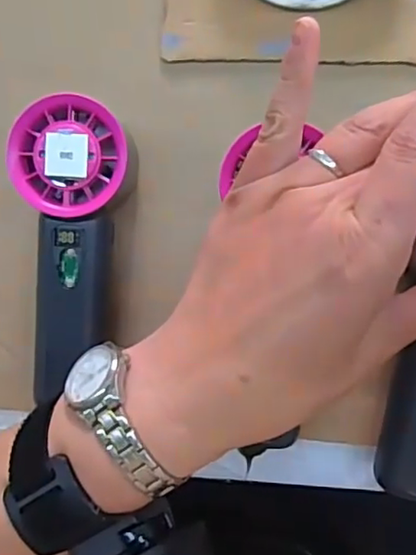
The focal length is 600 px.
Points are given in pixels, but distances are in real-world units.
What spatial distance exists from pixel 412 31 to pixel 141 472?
0.865ft

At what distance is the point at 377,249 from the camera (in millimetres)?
205

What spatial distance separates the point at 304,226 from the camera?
21.6 cm

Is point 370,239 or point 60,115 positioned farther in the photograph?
point 60,115

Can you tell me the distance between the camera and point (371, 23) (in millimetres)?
321

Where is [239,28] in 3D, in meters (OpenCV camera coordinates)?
(0.018, -0.138, 0.325)

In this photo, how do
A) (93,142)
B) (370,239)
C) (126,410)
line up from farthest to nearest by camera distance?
(93,142), (126,410), (370,239)

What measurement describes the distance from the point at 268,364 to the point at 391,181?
7.8 centimetres

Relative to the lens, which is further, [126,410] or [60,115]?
[60,115]

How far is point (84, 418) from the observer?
0.229 m

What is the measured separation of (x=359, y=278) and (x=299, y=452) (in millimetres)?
155

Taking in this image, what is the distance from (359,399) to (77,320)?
15.5 centimetres

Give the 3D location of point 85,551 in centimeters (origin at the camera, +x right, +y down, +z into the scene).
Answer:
(-5.1, 11.3, 25.1)

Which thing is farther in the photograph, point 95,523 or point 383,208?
point 95,523

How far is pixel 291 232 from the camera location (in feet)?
0.717

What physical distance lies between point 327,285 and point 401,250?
0.095 ft

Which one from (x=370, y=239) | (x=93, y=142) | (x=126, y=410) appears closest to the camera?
(x=370, y=239)

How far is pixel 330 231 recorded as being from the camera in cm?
21.0

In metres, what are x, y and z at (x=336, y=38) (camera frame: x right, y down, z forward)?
(0.069, -0.129, 0.321)

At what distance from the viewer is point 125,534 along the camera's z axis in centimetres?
24.8

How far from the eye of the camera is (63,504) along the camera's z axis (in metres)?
0.230

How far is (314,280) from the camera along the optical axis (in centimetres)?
20.9

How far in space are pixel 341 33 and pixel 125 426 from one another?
0.771 ft
